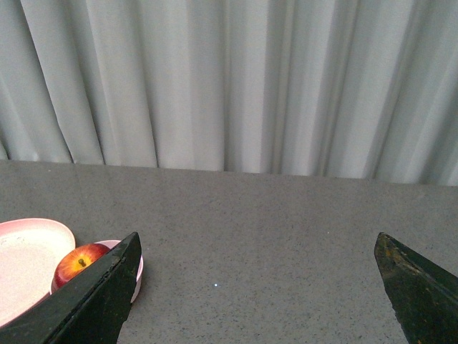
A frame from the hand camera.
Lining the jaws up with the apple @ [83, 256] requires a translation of 18.1 cm to the left and 18.0 cm down.
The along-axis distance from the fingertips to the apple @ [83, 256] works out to 16.5 cm.
